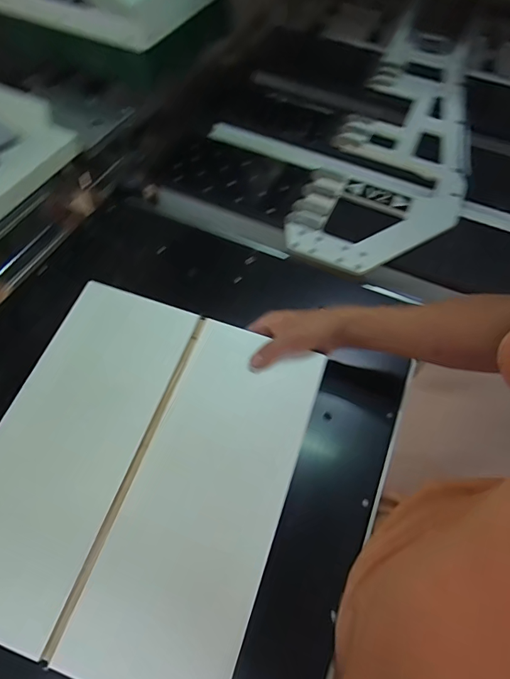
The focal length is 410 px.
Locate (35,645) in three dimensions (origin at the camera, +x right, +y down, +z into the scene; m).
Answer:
(-0.214, 0.298, 0.402)

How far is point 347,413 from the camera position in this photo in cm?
55.2

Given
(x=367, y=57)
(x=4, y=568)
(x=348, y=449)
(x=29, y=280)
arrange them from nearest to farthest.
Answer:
(x=4, y=568), (x=348, y=449), (x=29, y=280), (x=367, y=57)

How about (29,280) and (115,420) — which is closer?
(115,420)

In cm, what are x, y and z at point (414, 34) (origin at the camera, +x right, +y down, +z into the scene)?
(40.4, -77.4, 103.8)

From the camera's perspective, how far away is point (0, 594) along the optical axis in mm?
428

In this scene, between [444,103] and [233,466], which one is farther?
[444,103]

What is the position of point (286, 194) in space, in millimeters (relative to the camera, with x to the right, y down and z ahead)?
(59, -278, 784)

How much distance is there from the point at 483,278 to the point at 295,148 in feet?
1.54

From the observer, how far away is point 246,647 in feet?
1.70

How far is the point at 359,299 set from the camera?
740 millimetres

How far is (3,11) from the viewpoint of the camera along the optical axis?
2.436 feet

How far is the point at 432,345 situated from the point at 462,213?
427 mm

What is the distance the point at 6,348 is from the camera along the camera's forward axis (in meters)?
0.62

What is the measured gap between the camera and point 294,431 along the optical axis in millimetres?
575

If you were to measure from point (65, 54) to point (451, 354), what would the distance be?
0.85 metres

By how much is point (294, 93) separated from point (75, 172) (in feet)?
1.99

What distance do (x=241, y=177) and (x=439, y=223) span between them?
38.4 cm

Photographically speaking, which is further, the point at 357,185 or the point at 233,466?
the point at 357,185

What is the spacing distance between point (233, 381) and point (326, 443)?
6.07 inches

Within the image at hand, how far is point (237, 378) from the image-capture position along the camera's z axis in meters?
0.57

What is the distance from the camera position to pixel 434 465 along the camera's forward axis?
934mm

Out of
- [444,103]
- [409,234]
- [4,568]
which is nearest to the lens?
[4,568]
